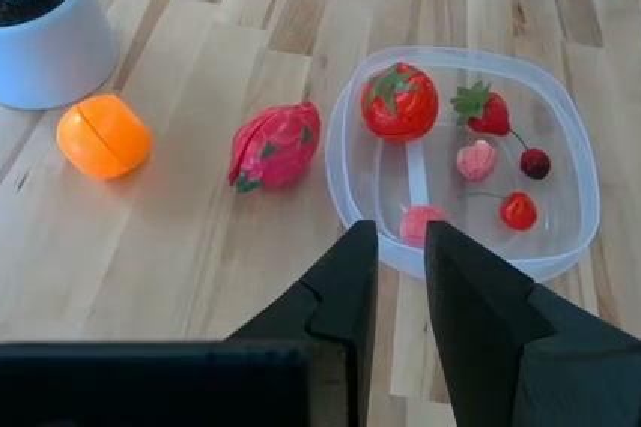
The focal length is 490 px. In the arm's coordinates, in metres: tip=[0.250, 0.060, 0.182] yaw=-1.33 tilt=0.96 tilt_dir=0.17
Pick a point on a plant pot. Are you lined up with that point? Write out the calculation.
Plant pot: pixel (38, 63)
Going straight down, the gripper lands at: (348, 396)
Gap right in the image ≈ -0.219 m
Gap up in the image ≈ 0.193 m
Image right, in the arm's axes = (cos(yaw), sin(yaw)) = (cos(-1.33), sin(-1.33)) = (0.238, -0.971)
Image up, in the arm's axes = (-sin(yaw), cos(yaw)) = (0.971, 0.238)
Move = gap right · image right + gap up · image up = -0.219 · (0.238, -0.971) + 0.193 · (0.971, 0.238) = (0.135, 0.259) m
Goal = tip + move = (0.250, 0.060) + (0.135, 0.259) = (0.385, 0.319) m
Distance to move = √(0.135² + 0.259²) = 0.292 m
Lined up (within 0.02 m)? 0.292 ≥ 0.02, so no
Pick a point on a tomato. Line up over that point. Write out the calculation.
Tomato: pixel (399, 95)
Going straight down, the gripper lands at: (348, 396)
Gap right in the image ≈ 0.026 m
Gap up in the image ≈ 0.178 m
Image right, in the arm's axes = (cos(yaw), sin(yaw)) = (cos(-1.33), sin(-1.33)) = (0.238, -0.971)
Image up, in the arm's axes = (-sin(yaw), cos(yaw)) = (0.971, 0.238)
Move = gap right · image right + gap up · image up = 0.026 · (0.238, -0.971) + 0.178 · (0.971, 0.238) = (0.179, 0.017) m
Goal = tip + move = (0.250, 0.060) + (0.179, 0.017) = (0.429, 0.077) m
Distance to move = √(0.179² + 0.017²) = 0.180 m
Lined up before the move (within 0.02 m)? 0.180 ≥ 0.02, so no
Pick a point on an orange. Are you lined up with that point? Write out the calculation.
Orange: pixel (106, 143)
Going straight down, the gripper lands at: (348, 396)
Gap right in the image ≈ -0.157 m
Gap up in the image ≈ 0.132 m
Image right, in the arm's axes = (cos(yaw), sin(yaw)) = (cos(-1.33), sin(-1.33)) = (0.238, -0.971)
Image up, in the arm's axes = (-sin(yaw), cos(yaw)) = (0.971, 0.238)
Move = gap right · image right + gap up · image up = -0.157 · (0.238, -0.971) + 0.132 · (0.971, 0.238) = (0.091, 0.184) m
Goal = tip + move = (0.250, 0.060) + (0.091, 0.184) = (0.341, 0.244) m
Distance to move = √(0.091² + 0.184²) = 0.205 m
Lined up (within 0.02 m)? 0.205 ≥ 0.02, so no
